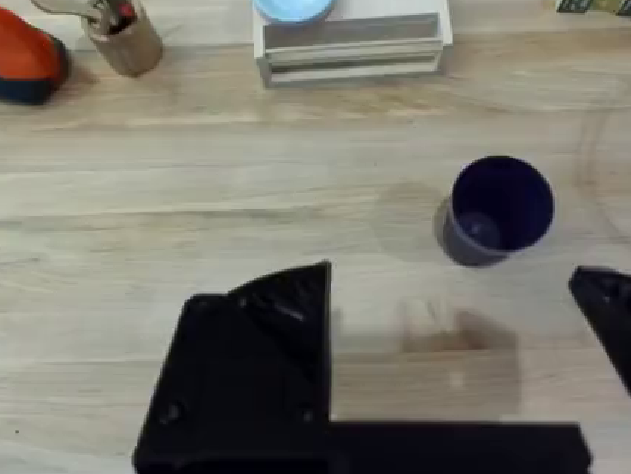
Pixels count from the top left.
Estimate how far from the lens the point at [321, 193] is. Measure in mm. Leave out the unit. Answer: 514
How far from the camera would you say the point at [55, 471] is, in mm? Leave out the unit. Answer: 462
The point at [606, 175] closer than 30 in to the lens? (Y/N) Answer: Y
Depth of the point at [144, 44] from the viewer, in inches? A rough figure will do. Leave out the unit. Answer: 21
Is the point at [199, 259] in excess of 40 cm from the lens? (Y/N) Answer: Y
